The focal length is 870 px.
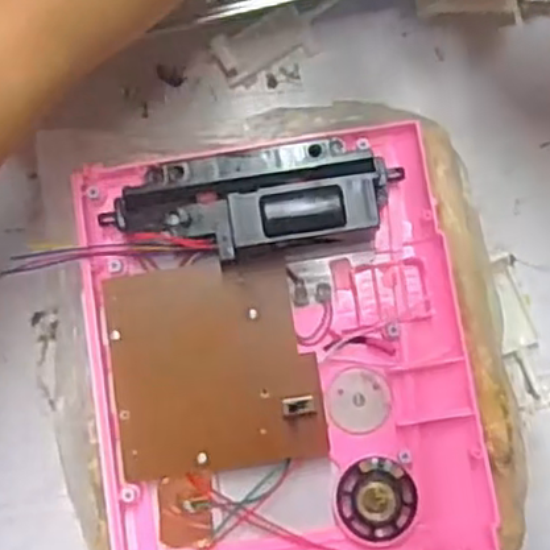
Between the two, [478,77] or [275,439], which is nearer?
[275,439]

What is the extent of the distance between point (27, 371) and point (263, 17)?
17.4cm

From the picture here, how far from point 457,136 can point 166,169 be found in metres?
0.127

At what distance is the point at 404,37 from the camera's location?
0.362m

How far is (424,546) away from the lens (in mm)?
311

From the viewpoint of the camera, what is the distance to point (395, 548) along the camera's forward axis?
1.022 ft

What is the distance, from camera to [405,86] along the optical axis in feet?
1.181

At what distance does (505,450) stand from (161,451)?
0.122 metres

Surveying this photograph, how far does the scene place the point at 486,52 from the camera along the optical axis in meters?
0.361

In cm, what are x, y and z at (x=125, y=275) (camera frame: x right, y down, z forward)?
(-5.5, 0.0, 32.2)

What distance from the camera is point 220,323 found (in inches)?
12.50

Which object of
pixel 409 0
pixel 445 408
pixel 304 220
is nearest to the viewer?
pixel 304 220

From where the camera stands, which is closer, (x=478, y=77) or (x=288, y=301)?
(x=288, y=301)

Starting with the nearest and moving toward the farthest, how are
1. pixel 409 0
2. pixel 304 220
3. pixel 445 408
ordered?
pixel 304 220
pixel 445 408
pixel 409 0

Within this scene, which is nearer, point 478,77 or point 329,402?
point 329,402

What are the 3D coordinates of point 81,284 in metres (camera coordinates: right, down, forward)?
(-0.071, 0.003, 0.319)

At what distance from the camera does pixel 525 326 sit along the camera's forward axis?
35.2 centimetres

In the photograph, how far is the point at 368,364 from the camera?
323 mm

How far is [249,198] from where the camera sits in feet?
0.959

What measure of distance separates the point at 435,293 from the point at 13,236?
175 millimetres

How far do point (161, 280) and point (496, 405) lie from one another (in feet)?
0.422

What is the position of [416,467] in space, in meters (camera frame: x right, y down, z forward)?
(0.051, 0.069, 0.317)

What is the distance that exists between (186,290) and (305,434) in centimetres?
6.7
